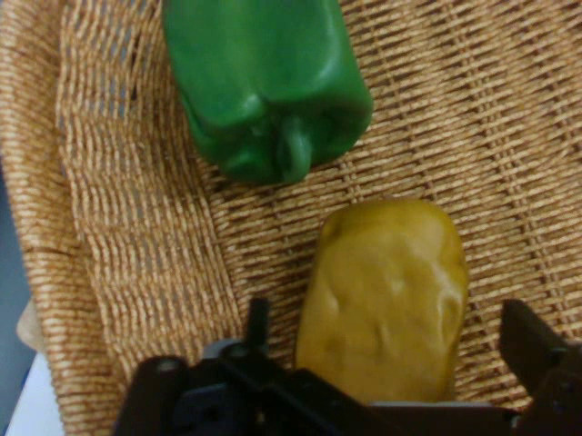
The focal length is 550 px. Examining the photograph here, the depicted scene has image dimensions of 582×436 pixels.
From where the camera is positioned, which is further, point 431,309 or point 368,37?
point 368,37

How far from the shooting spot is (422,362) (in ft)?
0.55

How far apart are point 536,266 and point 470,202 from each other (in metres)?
0.04

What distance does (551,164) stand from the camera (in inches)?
8.66

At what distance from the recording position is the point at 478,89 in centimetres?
22.7

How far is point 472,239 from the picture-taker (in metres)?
0.22

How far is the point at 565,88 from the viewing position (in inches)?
8.76

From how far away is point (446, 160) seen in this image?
0.742 feet

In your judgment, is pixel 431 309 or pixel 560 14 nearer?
pixel 431 309

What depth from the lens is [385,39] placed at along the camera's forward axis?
0.23 metres

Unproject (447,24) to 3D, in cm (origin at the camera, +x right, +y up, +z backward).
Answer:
(6.5, 8.1, -23.2)

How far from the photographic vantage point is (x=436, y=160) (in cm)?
22.7

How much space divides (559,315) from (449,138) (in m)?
0.08

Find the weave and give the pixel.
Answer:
[118,226]

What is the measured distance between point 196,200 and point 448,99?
0.11m

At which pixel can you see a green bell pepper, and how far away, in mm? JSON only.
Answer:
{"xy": [268, 83], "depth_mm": 176}

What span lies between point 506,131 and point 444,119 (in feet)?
0.08

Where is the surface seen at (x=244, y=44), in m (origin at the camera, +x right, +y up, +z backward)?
(-0.015, 0.056, -0.178)
